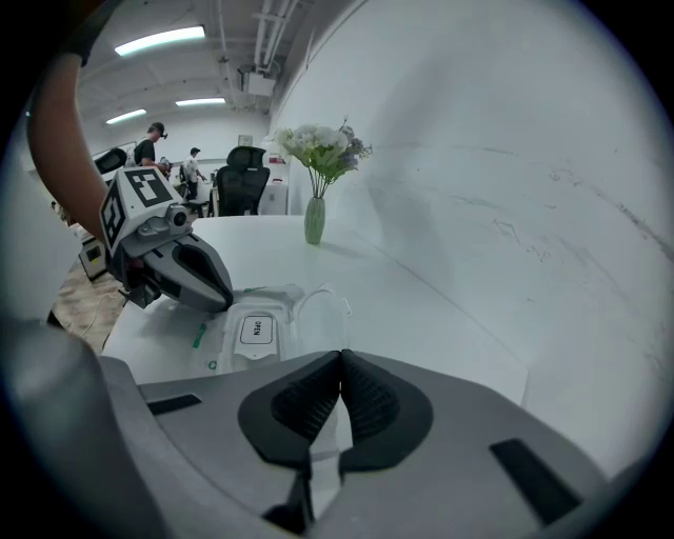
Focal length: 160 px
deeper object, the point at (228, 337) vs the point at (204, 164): The point at (204, 164).
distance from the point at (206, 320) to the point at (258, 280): 5.6 inches.
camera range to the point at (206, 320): 6.0 inches.
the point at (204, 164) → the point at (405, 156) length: 236.0 inches.
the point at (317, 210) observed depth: 16.7 inches.
